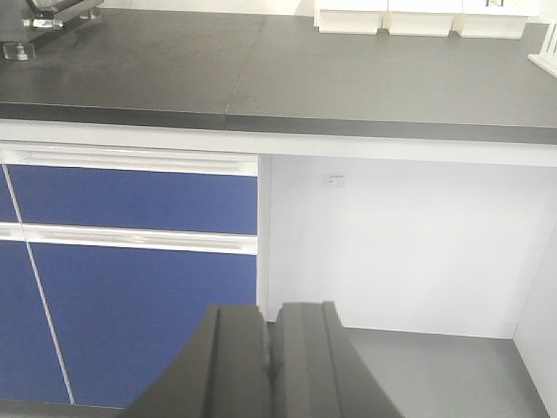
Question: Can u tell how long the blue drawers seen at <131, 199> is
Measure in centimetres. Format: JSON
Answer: {"answer_cm": 38.5}

